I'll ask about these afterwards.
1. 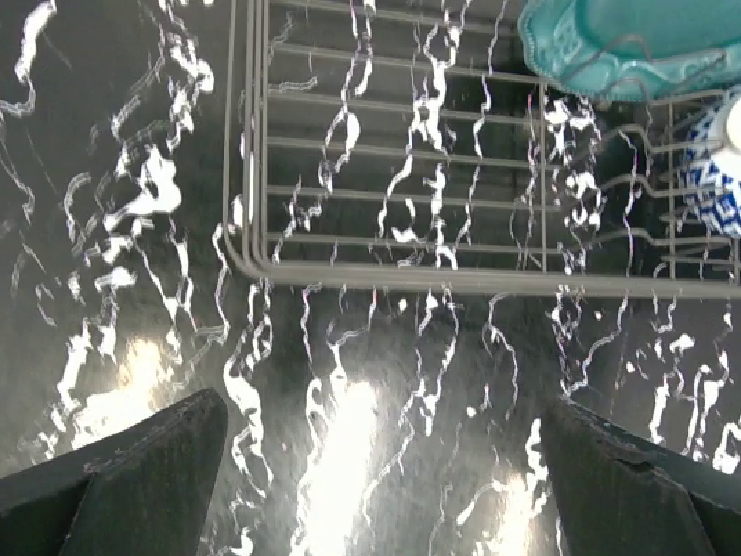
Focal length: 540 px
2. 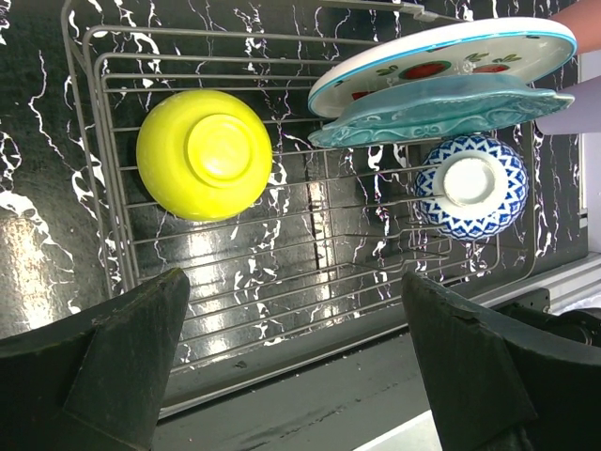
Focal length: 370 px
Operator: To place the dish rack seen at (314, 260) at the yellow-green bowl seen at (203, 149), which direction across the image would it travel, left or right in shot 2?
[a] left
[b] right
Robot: [a]
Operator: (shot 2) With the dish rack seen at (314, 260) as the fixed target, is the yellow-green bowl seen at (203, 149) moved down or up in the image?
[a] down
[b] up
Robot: [a]
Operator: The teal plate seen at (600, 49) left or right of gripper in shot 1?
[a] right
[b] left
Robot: [a]
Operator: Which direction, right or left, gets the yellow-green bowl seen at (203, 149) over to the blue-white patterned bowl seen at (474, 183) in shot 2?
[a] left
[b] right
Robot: [b]
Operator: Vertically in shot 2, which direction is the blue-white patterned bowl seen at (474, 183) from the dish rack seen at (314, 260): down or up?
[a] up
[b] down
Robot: [a]
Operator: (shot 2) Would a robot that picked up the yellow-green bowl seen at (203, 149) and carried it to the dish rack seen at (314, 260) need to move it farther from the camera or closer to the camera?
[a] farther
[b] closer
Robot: [a]
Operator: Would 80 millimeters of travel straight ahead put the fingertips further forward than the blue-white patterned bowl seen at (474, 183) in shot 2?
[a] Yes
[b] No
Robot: [b]
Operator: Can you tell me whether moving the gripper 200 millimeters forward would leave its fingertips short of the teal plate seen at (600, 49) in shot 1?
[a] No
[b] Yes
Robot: [b]
